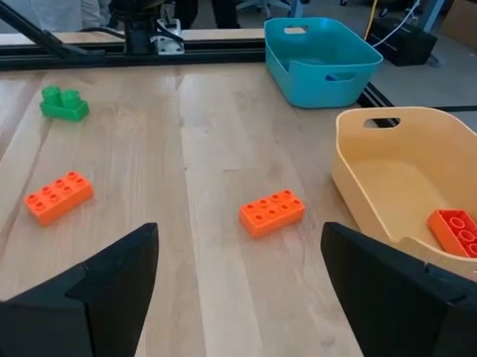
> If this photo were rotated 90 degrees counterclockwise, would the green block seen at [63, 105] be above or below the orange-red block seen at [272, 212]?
below
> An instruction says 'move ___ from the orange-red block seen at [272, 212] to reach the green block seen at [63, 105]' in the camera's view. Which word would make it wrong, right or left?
right
